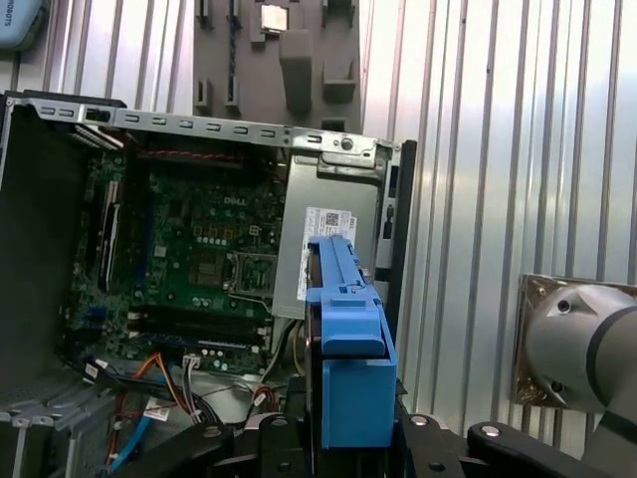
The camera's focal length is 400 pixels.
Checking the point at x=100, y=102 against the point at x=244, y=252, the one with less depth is the point at x=100, y=102.
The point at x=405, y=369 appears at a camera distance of 48.6 centimeters.
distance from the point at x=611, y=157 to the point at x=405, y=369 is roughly 37.7 centimeters
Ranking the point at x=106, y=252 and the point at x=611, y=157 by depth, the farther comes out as the point at x=611, y=157.
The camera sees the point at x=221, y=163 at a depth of 32.9 centimeters.
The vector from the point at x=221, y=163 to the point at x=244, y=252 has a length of 15.8 centimeters.
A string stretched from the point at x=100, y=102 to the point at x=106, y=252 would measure 14.4 centimeters.
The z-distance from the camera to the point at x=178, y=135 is 32.1 centimeters.
